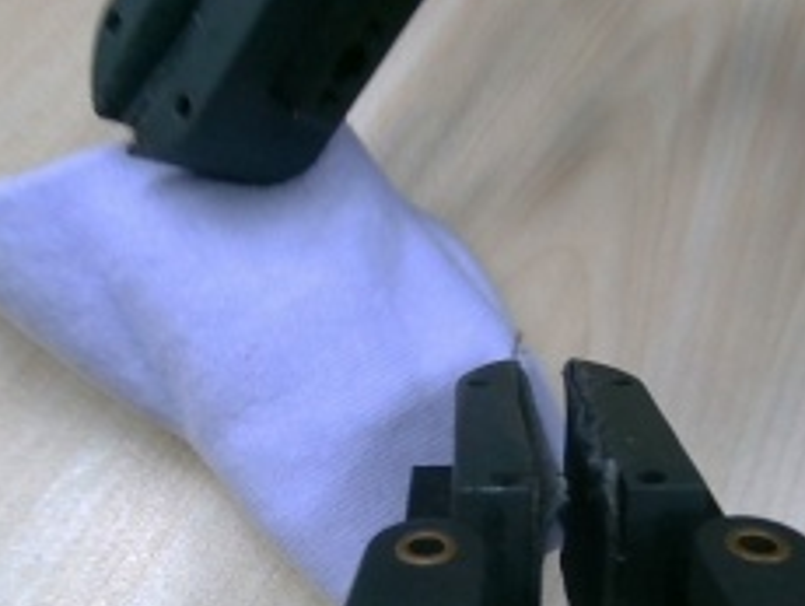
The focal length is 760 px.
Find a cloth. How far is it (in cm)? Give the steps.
Pixel: (285, 313)
Opposite edges: (143, 407), (359, 149)
Span in pixels = √((359 − 143)² + (407 − 149)²) = 336 px
Actual span ≈ 5.0 cm
Distance = focal length × actual span / span in pixels = 760 × 5.0 / 336 = 11.3 cm
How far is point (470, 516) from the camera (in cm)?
7.2
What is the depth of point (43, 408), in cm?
12.1
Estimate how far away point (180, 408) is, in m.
0.11
